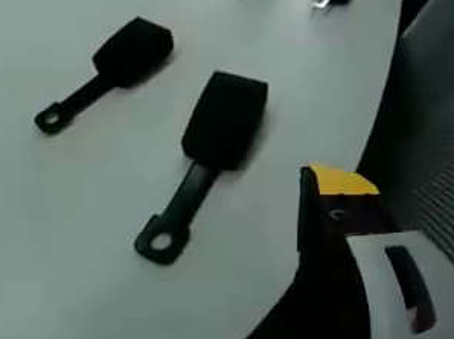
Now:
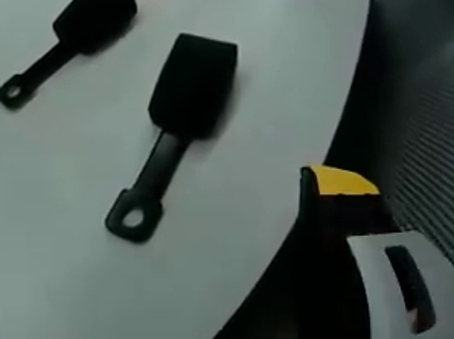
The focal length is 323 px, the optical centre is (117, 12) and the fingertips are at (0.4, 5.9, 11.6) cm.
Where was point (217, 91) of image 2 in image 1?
[247, 127]
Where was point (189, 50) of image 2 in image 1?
[222, 88]
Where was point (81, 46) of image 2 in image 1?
[119, 79]
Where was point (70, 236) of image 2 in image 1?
[98, 258]
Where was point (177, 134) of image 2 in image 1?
[207, 166]
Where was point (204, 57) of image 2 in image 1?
[236, 94]
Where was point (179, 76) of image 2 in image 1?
[211, 112]
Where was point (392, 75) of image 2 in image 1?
[416, 110]
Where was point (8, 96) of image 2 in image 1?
[46, 122]
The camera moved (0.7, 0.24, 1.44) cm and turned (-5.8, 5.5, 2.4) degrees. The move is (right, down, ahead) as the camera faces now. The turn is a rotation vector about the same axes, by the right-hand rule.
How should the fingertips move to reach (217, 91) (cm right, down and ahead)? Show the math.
Match in image 1: (247, 127)
Lens distortion: too large to triangulate
Estimated depth ~ 20.8 cm
Right of the camera ~ 6.8 cm
Down from the camera ~ 5.4 cm
Offset = (right, down, depth) - fingertips = (6.8, 5.4, 20.8) - (0.4, 5.9, 11.6) = (6.4, -0.5, 9.2) cm
Between the fingers? no
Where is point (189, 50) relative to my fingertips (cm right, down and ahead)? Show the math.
Match in image 1: (222, 88)
Lens distortion: small
With the camera's turn undone = (222, 88) rotated by (5.8, -5.5, -2.4) degrees = (189, 49)
Parallax in y = 49 - 50 = -1 px, too small to triangulate
Estimated depth ~ 23.5 cm
Right of the camera ~ 5.4 cm
Down from the camera ~ 2.9 cm
Offset = (right, down, depth) - fingertips = (5.4, 2.9, 23.5) - (0.4, 5.9, 11.6) = (5.0, -3.0, 11.9) cm
Between the fingers? no
